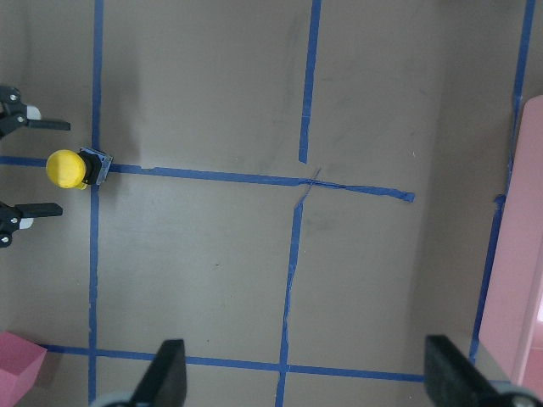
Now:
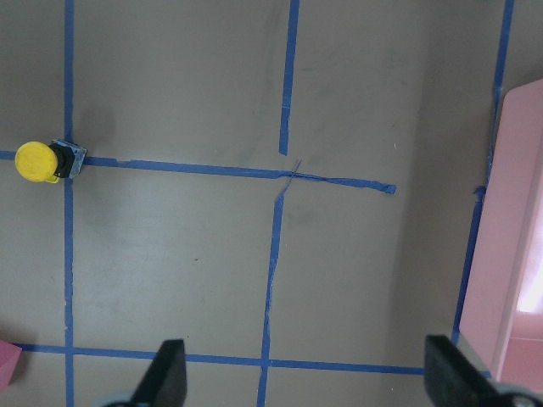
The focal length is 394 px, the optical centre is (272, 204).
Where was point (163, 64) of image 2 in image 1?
[187, 75]
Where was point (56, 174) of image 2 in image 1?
[84, 180]
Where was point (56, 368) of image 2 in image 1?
[80, 369]
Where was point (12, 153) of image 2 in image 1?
[43, 160]
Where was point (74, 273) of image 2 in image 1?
[98, 276]
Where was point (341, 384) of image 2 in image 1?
[359, 391]
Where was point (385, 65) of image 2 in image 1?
[404, 75]
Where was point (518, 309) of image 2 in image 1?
[538, 317]
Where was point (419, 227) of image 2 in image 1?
[438, 235]
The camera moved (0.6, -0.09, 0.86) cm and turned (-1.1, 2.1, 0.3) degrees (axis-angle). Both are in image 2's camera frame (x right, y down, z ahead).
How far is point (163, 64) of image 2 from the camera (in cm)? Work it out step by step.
In image 1: (187, 75)
Lens distortion: small
Corrected for the turn = (187, 75) rotated by (1.1, -2.1, -0.3) degrees = (170, 66)
Disparity in x = 170 − 163 = 7 px, too small to triangulate
Depth by eye ≈ 43.2 cm
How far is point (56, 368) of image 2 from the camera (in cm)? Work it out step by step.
In image 1: (80, 369)
Lens distortion: small
Corrected for the turn = (80, 369) rotated by (1.1, -2.1, -0.3) degrees = (64, 364)
Disparity in x = 64 − 56 = 8 px, too small to triangulate
Depth by eye ≈ 48.7 cm
